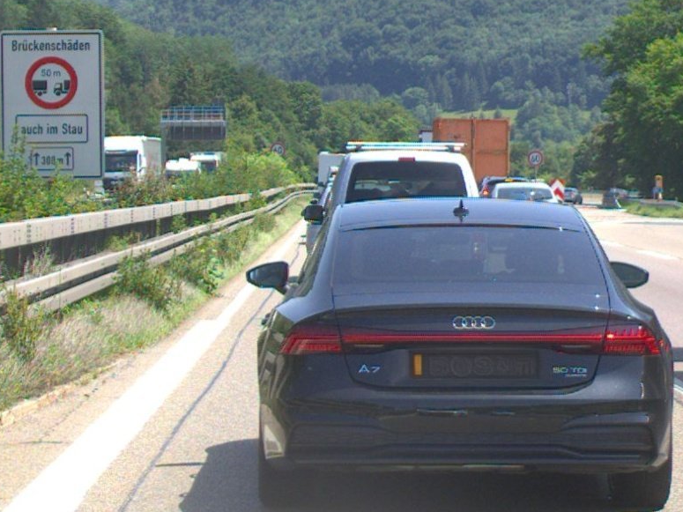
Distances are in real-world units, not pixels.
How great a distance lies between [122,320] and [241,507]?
11845mm

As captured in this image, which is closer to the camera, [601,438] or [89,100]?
[601,438]

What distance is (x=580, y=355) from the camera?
490 inches

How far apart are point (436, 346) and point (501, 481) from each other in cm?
61

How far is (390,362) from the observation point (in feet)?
41.2

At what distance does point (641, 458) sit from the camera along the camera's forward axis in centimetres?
1251

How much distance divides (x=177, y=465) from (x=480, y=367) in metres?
4.10

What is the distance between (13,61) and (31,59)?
0.79 feet

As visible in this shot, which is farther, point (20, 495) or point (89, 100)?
point (89, 100)

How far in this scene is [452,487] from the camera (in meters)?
12.6

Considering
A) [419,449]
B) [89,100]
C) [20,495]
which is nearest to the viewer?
[419,449]

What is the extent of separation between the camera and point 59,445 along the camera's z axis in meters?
17.4

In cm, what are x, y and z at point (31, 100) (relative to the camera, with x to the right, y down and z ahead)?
(-420, -210, 4093)

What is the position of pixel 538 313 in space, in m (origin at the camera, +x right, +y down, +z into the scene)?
(0.81, 0.23, 12.42)

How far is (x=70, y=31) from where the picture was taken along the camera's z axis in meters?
40.9

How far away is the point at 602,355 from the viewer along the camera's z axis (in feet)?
41.1

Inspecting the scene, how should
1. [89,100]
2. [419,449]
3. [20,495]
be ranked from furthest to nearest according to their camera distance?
[89,100]
[20,495]
[419,449]

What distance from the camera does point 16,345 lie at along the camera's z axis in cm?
1958

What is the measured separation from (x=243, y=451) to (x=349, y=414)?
4395 millimetres

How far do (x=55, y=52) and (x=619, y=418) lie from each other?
1143 inches

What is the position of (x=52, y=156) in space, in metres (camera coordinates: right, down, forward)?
(-3.92, -1.34, 40.96)

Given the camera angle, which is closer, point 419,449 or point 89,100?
point 419,449

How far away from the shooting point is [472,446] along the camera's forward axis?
12478 mm
